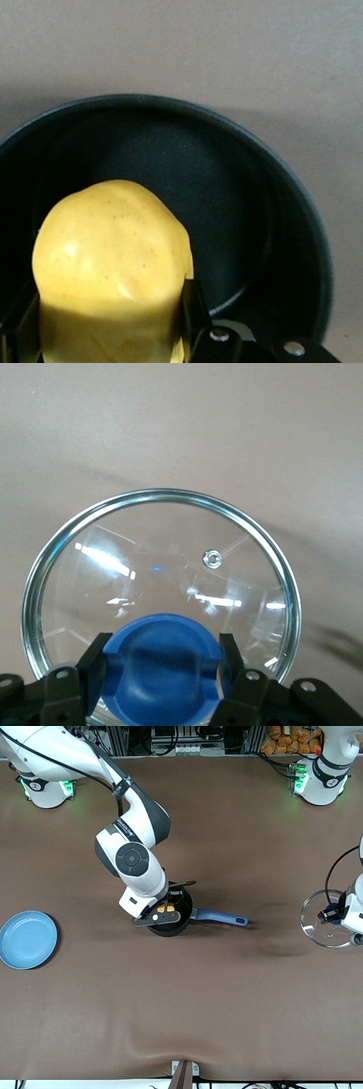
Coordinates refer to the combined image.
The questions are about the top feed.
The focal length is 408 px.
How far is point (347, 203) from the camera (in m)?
0.236
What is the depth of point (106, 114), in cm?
24.1
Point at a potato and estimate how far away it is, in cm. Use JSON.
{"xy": [112, 292], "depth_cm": 12.8}
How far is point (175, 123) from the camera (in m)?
0.236
